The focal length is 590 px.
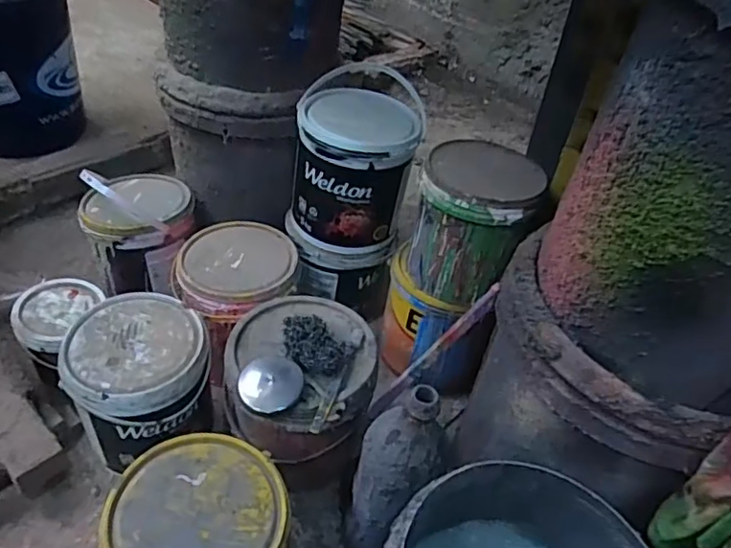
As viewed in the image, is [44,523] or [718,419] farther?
[44,523]

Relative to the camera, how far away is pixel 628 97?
45.7 centimetres

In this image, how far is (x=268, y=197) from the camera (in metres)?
0.98

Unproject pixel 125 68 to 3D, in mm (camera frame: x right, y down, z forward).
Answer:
(-733, -629, 1759)

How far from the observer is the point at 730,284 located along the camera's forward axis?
16.90 inches

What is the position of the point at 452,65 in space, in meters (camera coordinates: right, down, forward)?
(0.297, -0.713, 2.019)

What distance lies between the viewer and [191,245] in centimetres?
87.8

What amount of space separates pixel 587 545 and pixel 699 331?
26.5 centimetres

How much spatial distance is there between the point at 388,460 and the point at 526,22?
1684 mm

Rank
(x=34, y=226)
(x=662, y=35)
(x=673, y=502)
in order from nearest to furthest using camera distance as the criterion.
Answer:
(x=662, y=35), (x=673, y=502), (x=34, y=226)

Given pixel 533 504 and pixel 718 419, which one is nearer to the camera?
pixel 718 419

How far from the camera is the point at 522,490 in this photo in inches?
24.26

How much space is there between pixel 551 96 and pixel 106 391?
671mm

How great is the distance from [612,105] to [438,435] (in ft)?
1.13

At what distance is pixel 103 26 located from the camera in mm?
1992

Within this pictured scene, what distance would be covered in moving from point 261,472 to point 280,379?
0.11m

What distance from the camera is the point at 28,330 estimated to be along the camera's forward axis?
81.9cm

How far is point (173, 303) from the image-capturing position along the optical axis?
2.612ft

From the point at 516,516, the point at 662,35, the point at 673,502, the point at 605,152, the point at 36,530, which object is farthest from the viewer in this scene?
the point at 36,530

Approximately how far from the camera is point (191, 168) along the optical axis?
0.99 metres

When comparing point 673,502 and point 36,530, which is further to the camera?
point 36,530

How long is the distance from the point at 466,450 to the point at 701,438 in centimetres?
33.5

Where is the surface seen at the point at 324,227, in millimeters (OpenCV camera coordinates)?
(-63, -71, 887)
